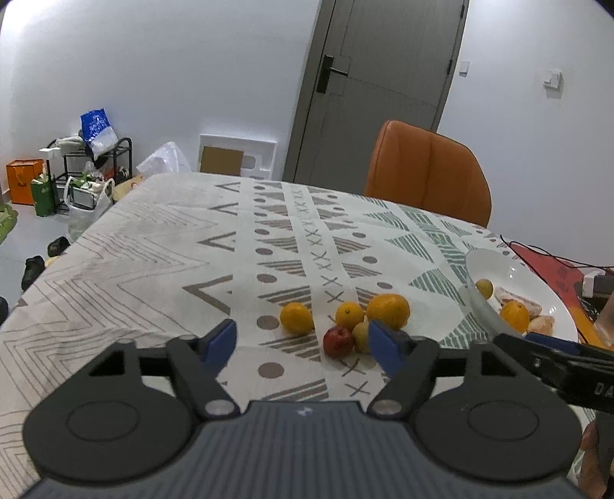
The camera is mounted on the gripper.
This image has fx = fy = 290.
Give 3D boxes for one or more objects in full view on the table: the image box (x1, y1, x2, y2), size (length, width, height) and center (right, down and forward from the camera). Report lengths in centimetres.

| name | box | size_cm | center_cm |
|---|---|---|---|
| red fruit | [323, 326, 355, 359] | [2.3, 1.7, 1.6] | [2.4, 7.2, 21.0] |

